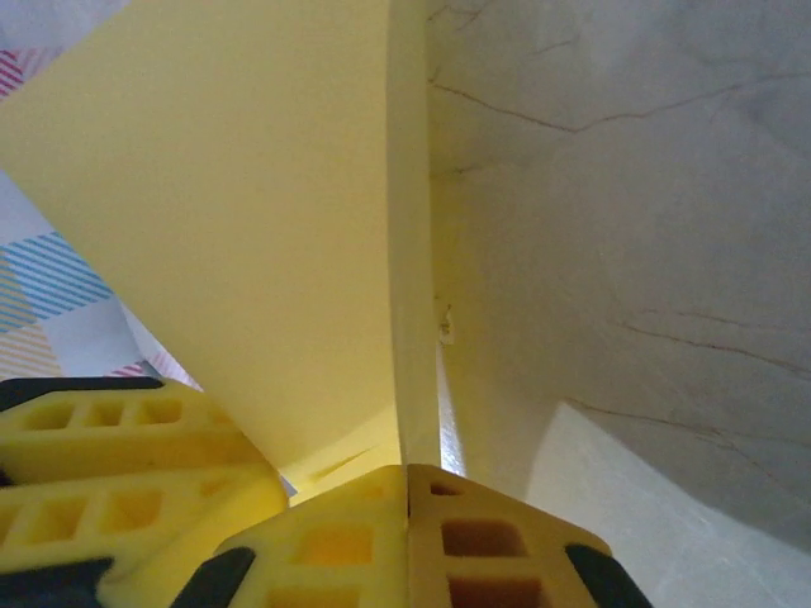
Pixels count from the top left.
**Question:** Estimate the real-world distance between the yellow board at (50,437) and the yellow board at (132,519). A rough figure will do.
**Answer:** 30 mm

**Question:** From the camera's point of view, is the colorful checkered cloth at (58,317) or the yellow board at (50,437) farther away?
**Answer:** the colorful checkered cloth

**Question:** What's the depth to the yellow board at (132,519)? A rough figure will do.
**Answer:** 98 mm

